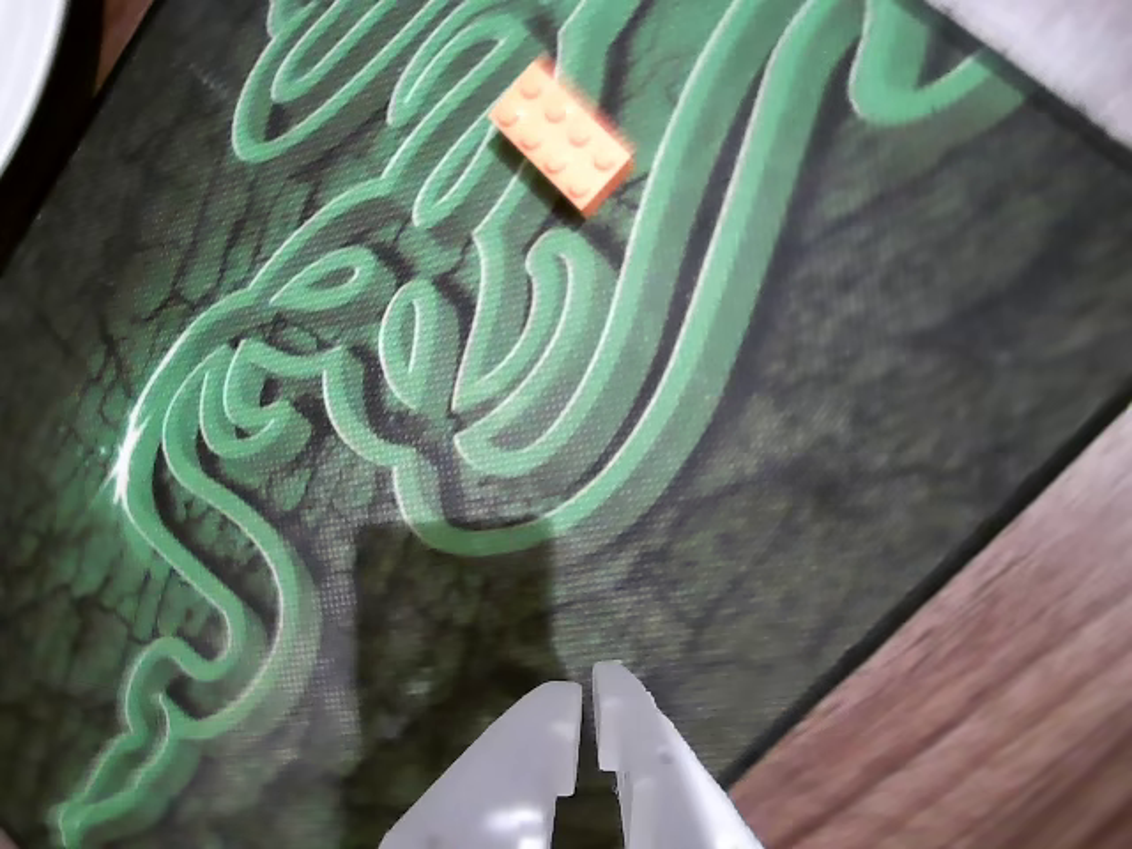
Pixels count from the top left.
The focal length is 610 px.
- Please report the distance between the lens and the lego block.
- About 6 inches
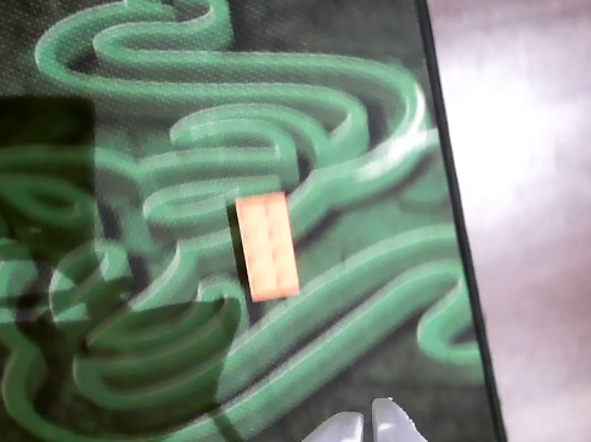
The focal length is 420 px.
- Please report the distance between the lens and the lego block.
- About 6 inches
